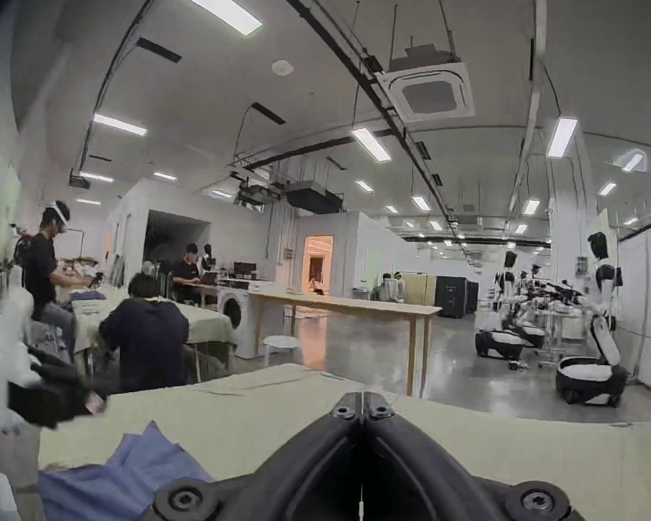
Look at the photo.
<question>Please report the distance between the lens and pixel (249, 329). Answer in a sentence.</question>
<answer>Pixel (249, 329) has a depth from the camera of 2.55 metres.</answer>
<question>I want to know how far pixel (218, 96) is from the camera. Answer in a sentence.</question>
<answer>From the viewpoint of this photo, pixel (218, 96) is 5.38 metres away.</answer>
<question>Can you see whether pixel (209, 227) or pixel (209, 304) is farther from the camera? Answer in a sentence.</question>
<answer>Seen from the camera, of pixel (209, 227) and pixel (209, 304) the further one is pixel (209, 227).</answer>
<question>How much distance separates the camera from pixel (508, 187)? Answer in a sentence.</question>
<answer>The scene depth at pixel (508, 187) is 7.02 metres.</answer>
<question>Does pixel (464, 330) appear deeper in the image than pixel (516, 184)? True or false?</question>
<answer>False.</answer>
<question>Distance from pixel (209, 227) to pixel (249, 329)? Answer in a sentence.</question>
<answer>The direct distance between pixel (249, 329) and pixel (209, 227) works out to 5.29 metres.</answer>
